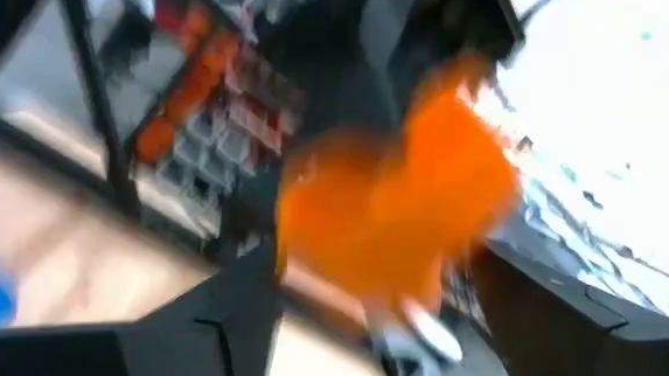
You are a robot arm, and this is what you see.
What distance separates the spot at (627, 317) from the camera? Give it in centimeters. 6.0 cm
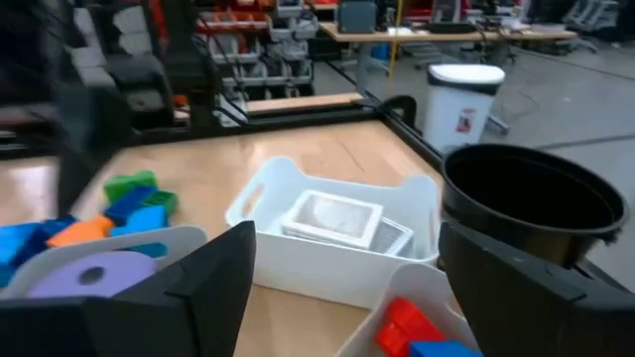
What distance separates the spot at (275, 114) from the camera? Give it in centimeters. 67.5 cm
